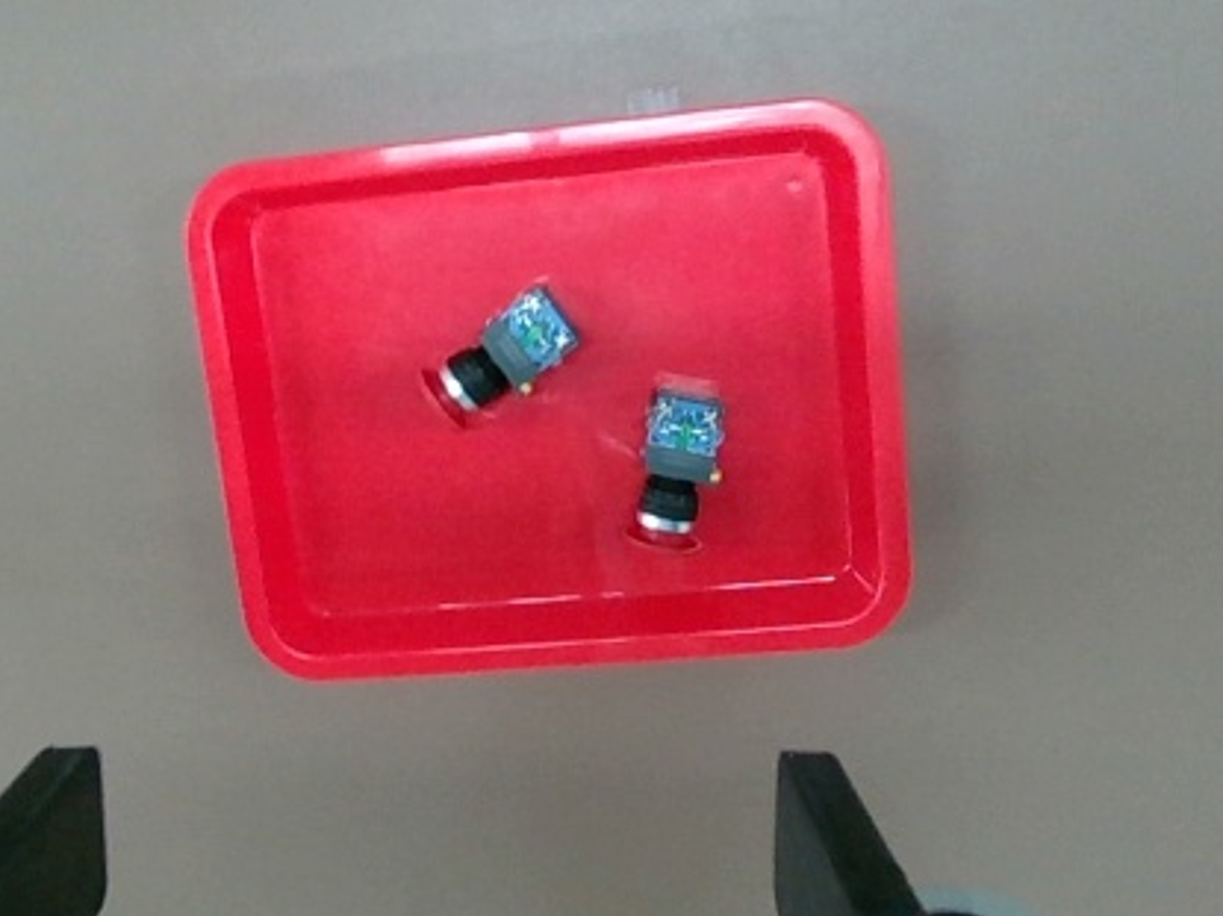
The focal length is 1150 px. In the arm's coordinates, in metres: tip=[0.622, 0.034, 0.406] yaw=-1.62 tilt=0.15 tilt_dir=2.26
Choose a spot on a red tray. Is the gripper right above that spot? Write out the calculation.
Red tray: at (537, 643)
Spot straight below the gripper: (586, 316)
Error right in the image ≈ -0.024 m
Error up in the image ≈ -0.161 m
Image right, in the arm's axes = (cos(yaw), sin(yaw)) = (cos(-1.62), sin(-1.62)) = (-0.049, -0.999)
Image up, in the arm's axes = (-sin(yaw), cos(yaw)) = (0.999, -0.049)
Move = error right * image right + error up * image up = -0.024 * (-0.049, -0.999) + (-0.161) * (0.999, -0.049) = (-0.160, 0.032) m
Goal = tip + move = (0.622, 0.034) + (-0.160, 0.032) = (0.462, 0.066) m
Distance to move = sqrt((-0.160)^2 + 0.032^2) = 0.163 m
Lined up (within 0.02 m)? 0.163 >= 0.02, so no
